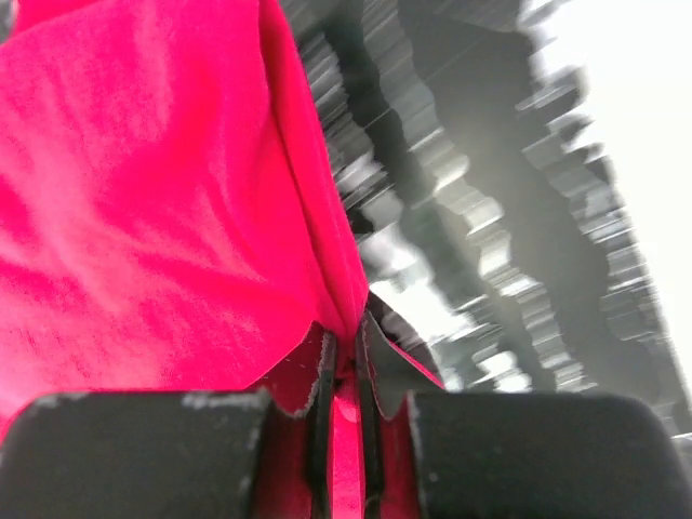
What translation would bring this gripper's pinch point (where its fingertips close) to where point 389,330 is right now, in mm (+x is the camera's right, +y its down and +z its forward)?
(19, 9, 34)

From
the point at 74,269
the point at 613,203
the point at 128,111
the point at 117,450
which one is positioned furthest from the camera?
the point at 613,203

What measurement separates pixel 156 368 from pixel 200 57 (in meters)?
0.112

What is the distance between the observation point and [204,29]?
12.2cm

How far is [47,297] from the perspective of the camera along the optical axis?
0.155 m

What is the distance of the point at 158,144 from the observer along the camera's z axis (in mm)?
132

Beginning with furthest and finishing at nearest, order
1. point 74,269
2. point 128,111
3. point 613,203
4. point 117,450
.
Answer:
point 613,203 > point 74,269 > point 128,111 > point 117,450

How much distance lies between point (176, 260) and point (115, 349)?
47mm

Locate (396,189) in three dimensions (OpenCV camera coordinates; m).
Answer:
(0.018, -0.029, 0.163)

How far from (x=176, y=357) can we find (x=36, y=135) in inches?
3.46

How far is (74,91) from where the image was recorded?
0.428 ft

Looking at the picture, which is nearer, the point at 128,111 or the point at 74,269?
the point at 128,111

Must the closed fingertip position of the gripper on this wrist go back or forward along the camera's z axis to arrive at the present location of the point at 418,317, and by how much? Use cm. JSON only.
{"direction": "forward", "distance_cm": 3.3}

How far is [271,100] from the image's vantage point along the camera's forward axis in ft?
0.452

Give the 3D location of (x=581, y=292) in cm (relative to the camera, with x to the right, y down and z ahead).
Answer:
(10.1, 1.2, 18.4)

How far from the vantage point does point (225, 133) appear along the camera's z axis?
0.131 m

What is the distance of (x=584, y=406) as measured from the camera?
0.033m

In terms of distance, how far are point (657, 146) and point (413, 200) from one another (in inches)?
3.86

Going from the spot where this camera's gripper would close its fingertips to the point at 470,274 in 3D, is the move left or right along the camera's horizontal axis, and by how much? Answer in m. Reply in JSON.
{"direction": "right", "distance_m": 0.052}

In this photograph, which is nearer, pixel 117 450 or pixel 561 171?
pixel 117 450

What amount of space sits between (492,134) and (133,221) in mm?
132

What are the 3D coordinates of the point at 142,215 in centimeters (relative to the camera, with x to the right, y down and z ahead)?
(-7.0, -1.6, 14.1)

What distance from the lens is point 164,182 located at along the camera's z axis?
138 millimetres

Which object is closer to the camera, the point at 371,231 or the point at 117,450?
the point at 117,450

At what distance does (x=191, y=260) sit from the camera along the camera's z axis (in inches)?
5.77

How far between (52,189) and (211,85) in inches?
2.57

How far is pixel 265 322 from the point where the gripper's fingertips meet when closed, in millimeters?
29
